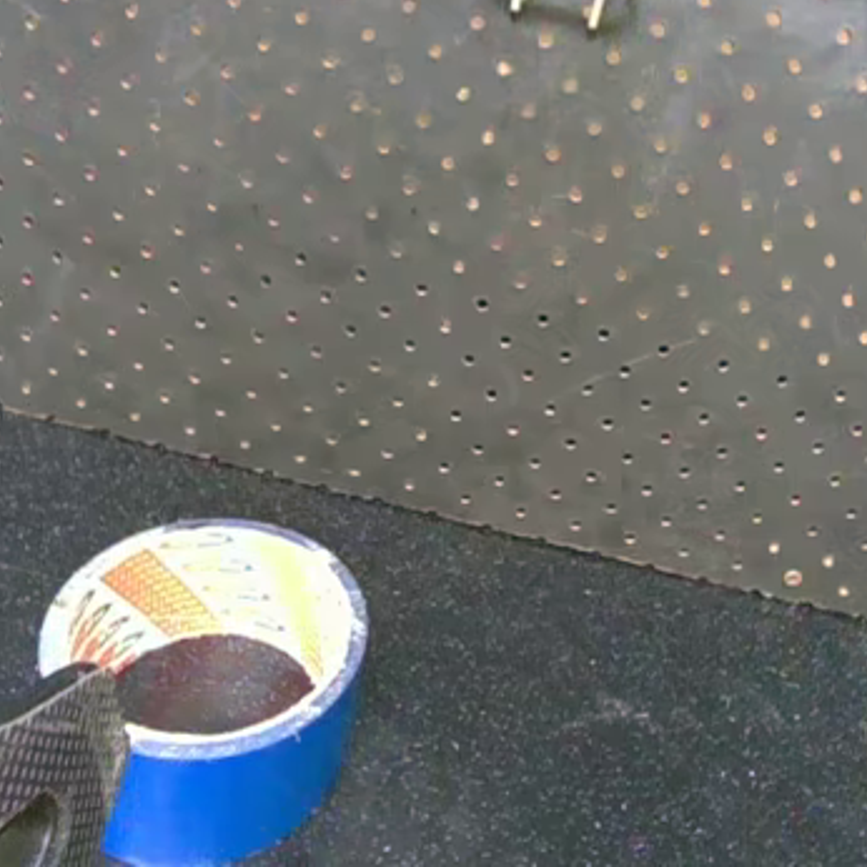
left or right to line up w/ the pegboard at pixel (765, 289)? Tell me briefly.

Right, judging by the image.

left or right to line up w/ the blue tape roll at pixel (219, 793)? Tell me briefly.

Left, judging by the image.

What forward distance along the gripper's axis separates the fingertips from the pegboard in inches? Tell me briefly.

About 9.6 inches, forward only.

From where this photo was taken, how far away is the blue tape roll at pixel (219, 793) in inches? Tell me briefly.

It's 8.2 inches away.

